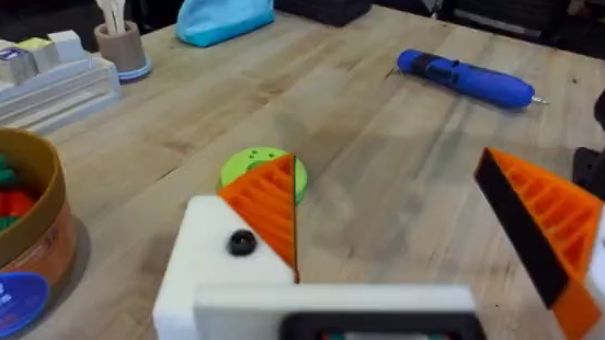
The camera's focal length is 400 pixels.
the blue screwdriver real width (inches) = 1.6
